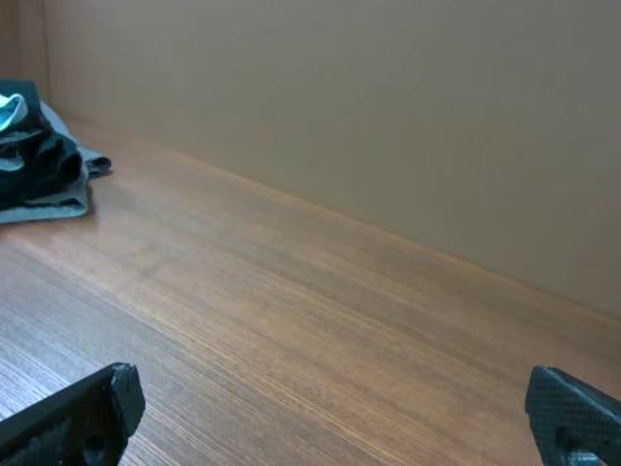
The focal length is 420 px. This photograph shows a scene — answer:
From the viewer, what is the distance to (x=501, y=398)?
1.197ft

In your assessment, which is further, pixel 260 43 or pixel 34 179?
pixel 260 43

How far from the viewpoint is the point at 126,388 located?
0.092 metres

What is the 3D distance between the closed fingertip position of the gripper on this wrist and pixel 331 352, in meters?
0.300

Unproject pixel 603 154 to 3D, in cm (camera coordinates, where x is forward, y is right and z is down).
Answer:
(48.1, 35.3, -9.4)

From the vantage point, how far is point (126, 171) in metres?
0.689

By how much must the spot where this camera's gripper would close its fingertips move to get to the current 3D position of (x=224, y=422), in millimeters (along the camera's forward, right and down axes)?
(208, -66, 101)

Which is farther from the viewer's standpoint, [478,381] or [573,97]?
[573,97]

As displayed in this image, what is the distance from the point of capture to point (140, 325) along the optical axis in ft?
1.240

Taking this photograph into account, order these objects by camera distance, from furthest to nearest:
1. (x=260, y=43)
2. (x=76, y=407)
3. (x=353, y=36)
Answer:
1. (x=260, y=43)
2. (x=353, y=36)
3. (x=76, y=407)

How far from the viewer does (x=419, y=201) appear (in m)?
0.612

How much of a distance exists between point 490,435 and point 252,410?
0.190m

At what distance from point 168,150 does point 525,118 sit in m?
0.617

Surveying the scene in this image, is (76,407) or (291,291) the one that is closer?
(76,407)

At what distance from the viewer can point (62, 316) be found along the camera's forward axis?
0.373 metres

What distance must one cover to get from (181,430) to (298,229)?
13.75 inches

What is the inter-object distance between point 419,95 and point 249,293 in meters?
0.351

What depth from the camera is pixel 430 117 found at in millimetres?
568

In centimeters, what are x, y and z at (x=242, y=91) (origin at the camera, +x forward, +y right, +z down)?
(70.4, -11.2, -23.6)

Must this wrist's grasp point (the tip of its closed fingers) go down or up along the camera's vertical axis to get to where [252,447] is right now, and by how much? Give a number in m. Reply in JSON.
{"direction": "down", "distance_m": 0.111}

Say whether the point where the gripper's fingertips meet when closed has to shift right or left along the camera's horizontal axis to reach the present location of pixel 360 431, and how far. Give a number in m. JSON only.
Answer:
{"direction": "right", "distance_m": 0.032}

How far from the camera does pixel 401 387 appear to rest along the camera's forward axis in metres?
0.358

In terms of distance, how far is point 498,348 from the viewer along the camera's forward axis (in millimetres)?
428

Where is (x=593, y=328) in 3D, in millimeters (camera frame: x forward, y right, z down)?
(494, 348, 117)

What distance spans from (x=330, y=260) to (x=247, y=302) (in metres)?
0.142

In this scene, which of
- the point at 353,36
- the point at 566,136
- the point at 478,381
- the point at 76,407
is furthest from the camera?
the point at 353,36

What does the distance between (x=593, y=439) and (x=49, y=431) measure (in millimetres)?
91
